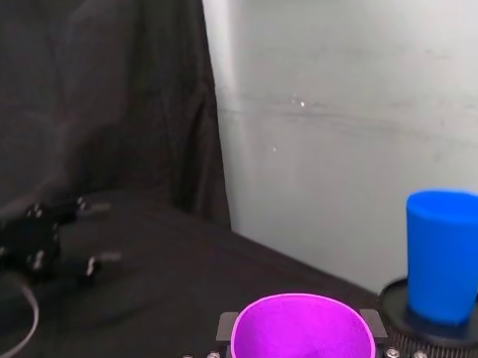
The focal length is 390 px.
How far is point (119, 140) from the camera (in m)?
0.83
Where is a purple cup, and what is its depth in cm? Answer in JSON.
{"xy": [302, 347], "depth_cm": 16.6}
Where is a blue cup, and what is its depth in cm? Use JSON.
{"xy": [452, 225], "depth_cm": 24.2}
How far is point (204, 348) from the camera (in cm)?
39.1
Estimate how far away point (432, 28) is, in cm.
63.1
